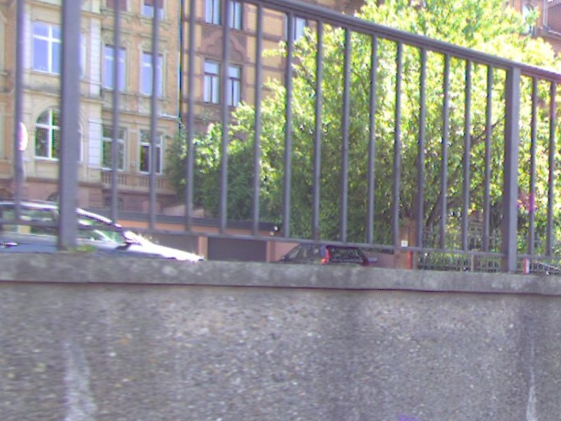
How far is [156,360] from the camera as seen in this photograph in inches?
116

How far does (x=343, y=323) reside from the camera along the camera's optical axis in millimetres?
3264

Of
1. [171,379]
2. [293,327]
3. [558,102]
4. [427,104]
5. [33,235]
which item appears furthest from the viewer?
[33,235]

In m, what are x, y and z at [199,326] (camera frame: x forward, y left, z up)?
(3.00, 0.27, -0.39)

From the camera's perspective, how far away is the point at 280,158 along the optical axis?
33577 mm

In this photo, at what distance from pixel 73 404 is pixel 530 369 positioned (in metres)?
2.01

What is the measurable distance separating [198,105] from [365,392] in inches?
47.5

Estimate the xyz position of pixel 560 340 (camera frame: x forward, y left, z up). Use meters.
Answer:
(3.83, -1.33, -0.59)

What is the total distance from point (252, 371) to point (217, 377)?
130mm

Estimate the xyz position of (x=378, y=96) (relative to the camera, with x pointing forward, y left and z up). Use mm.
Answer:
(3589, -417, 461)

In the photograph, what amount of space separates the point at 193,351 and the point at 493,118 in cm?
181

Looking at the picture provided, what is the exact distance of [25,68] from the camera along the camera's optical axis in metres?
2.98

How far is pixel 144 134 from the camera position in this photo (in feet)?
158

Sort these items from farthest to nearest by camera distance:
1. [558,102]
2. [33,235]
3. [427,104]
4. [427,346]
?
[33,235] > [558,102] > [427,104] > [427,346]

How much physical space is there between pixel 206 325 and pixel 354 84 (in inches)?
45.7

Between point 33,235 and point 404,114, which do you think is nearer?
point 404,114

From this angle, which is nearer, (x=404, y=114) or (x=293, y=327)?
(x=293, y=327)

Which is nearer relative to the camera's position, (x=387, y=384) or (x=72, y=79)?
(x=72, y=79)

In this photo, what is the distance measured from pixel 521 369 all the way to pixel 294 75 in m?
1.61

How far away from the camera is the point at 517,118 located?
3956mm

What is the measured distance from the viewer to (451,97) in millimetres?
3777

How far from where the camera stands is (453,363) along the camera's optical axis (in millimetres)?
3491

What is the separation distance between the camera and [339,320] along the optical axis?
325cm
